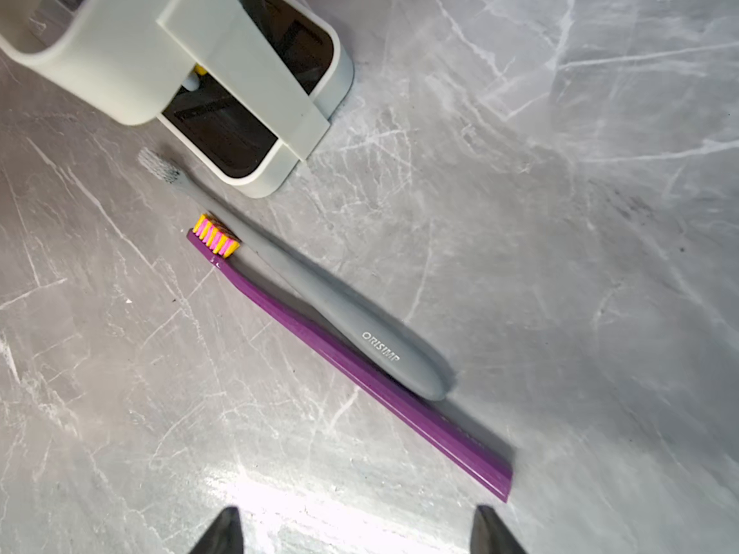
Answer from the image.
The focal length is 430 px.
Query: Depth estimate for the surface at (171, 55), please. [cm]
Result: 11.8 cm
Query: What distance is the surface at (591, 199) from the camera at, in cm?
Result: 17.7 cm
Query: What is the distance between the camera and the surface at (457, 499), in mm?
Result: 179 mm
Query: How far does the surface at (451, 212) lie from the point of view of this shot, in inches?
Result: 7.5 in
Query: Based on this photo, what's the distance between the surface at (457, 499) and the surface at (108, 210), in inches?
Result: 8.9 in
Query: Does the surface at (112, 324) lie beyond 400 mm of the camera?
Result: no
